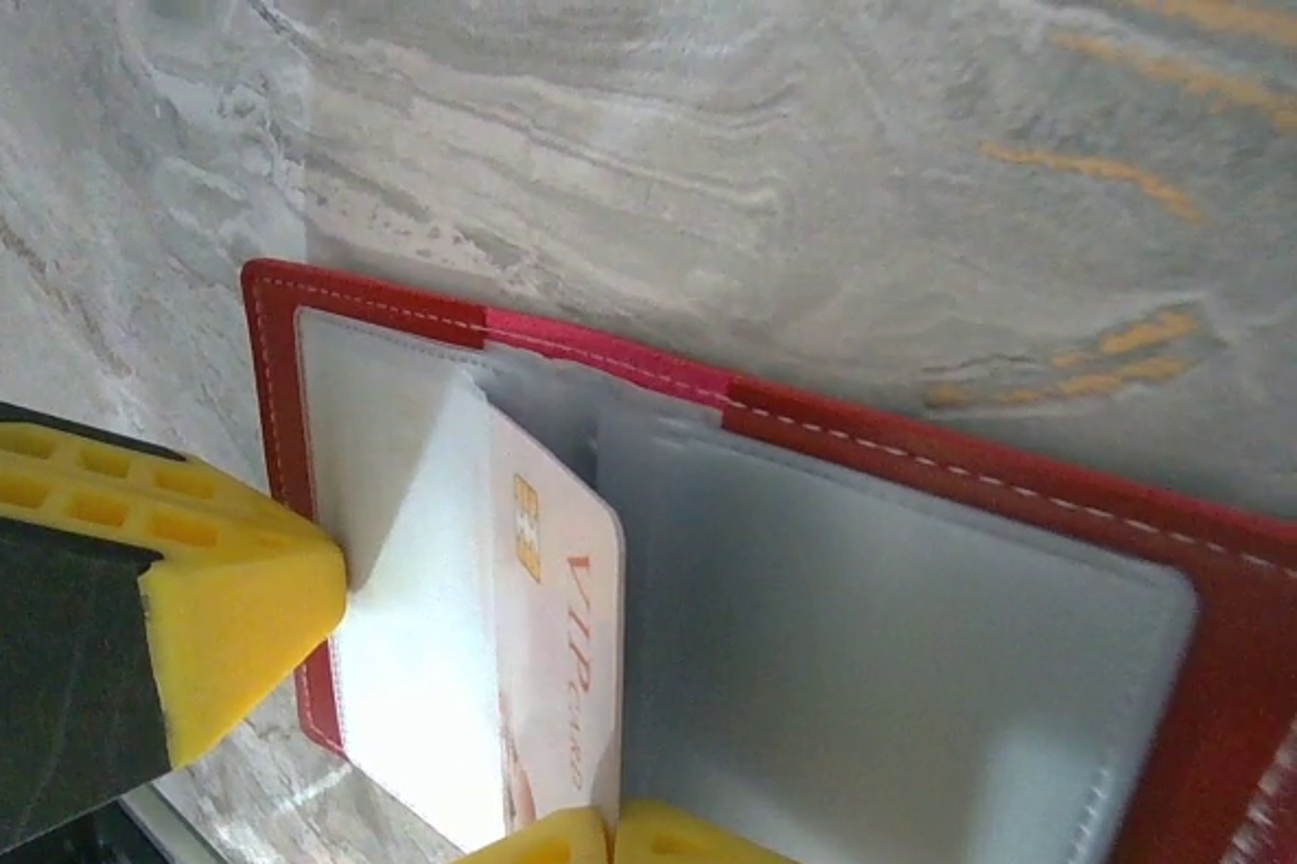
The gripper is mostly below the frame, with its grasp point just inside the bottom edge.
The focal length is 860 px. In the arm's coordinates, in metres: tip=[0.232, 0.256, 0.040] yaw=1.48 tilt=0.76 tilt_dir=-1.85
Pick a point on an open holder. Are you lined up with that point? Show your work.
Open holder: pixel (1210, 722)
Going straight down, the gripper lands at: (737, 756)
Gap right in the picture ≈ 0.047 m
Gap up in the picture ≈ 0.023 m
Picture right, in the arm's axes = (cos(yaw), sin(yaw)) = (cos(1.48), sin(1.48)) = (0.091, 0.996)
Picture up, in the arm's axes = (-sin(yaw), cos(yaw)) = (-0.996, 0.091)
Move = gap right × picture right + gap up × picture up = 0.047 × (0.091, 0.996) + 0.023 × (-0.996, 0.091) = (-0.019, 0.049) m
New position = tip + move = (0.232, 0.256) + (-0.019, 0.049) = (0.213, 0.305) m
Length of the move = √((-0.019)² + 0.049²) = 0.053 m
Lined up (within 0.02 m)? 0.053 ≥ 0.02, so no
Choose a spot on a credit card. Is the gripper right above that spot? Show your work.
Credit card: pixel (556, 633)
Going straight down, the gripper lands at: (737, 756)
Gap right in the picture ≈ -0.018 m
Gap up in the picture ≈ 0.017 m
Picture right, in the arm's axes = (cos(yaw), sin(yaw)) = (cos(1.48), sin(1.48)) = (0.091, 0.996)
Picture up, in the arm's axes = (-sin(yaw), cos(yaw)) = (-0.996, 0.091)
Move = gap right × picture right + gap up × picture up = -0.018 × (0.091, 0.996) + 0.017 × (-0.996, 0.091) = (-0.019, -0.016) m
New position = tip + move = (0.232, 0.256) + (-0.019, -0.016) = (0.213, 0.240) m
Length of the move = √((-0.019)² + (-0.016)²) = 0.025 m
Lined up (within 0.02 m)? 0.025 ≥ 0.02, so no
